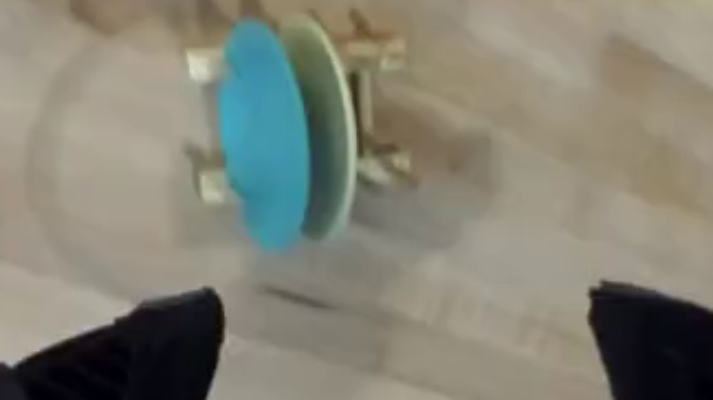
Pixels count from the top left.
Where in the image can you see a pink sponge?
Not visible
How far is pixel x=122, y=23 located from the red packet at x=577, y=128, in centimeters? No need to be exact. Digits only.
Not in the image
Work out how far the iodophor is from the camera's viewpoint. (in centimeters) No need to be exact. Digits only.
Not in the image
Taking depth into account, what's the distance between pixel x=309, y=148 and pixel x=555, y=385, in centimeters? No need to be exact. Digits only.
31
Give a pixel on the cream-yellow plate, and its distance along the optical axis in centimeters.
x=331, y=124, 38 cm
